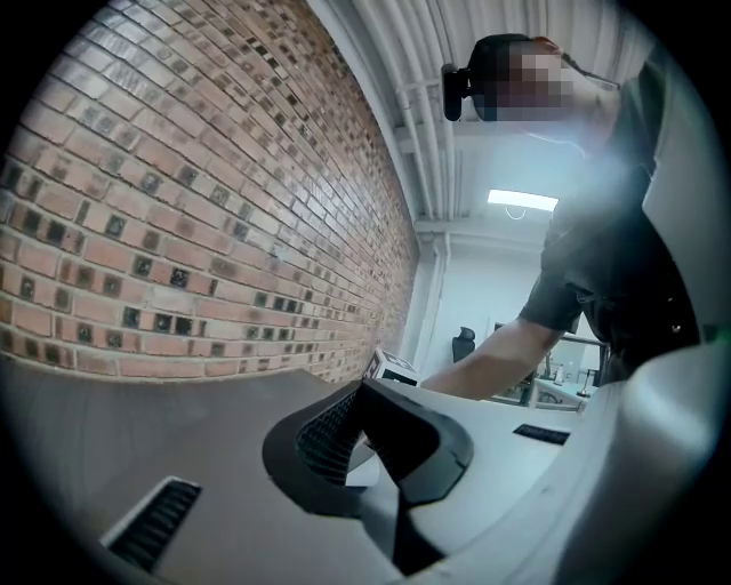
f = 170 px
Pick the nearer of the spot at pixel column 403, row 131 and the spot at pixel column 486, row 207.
The spot at pixel column 403, row 131.

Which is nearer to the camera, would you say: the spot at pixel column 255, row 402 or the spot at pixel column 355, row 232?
The spot at pixel column 255, row 402.

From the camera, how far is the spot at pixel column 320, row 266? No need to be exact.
3 ft.

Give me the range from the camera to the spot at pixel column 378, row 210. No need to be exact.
4 ft.

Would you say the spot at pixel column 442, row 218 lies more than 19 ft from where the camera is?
No.

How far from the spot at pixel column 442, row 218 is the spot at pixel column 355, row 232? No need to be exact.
7 ft.

